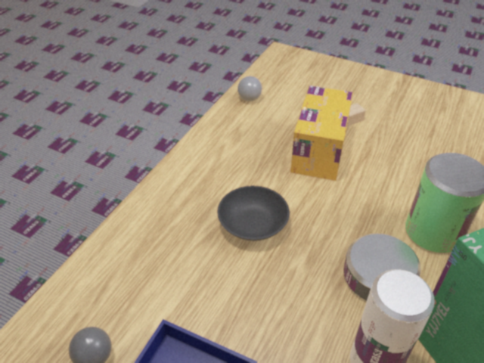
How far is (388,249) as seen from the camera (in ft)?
1.92

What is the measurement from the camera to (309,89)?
2.467 feet

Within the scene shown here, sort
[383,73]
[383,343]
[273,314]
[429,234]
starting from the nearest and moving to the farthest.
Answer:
1. [383,343]
2. [273,314]
3. [429,234]
4. [383,73]

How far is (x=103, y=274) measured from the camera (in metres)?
0.60

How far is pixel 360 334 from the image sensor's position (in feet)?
1.56

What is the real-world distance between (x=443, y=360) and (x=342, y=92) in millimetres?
400

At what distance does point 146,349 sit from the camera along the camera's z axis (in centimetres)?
50.3

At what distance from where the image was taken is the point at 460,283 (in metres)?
0.45

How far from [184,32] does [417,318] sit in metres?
2.09

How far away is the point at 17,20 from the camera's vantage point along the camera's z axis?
237.9 centimetres

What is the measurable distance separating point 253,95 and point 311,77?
0.471 ft

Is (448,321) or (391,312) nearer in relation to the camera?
(391,312)

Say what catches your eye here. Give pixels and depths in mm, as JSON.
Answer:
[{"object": "bowl", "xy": [253, 212], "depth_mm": 670}]

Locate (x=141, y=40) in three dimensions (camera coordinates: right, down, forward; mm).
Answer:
(-453, -638, 2244)

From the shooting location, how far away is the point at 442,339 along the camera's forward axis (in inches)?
19.62

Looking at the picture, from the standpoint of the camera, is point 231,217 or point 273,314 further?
point 231,217

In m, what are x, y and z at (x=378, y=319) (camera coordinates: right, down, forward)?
(0.118, 0.120, 0.430)

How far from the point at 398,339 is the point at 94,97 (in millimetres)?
1714
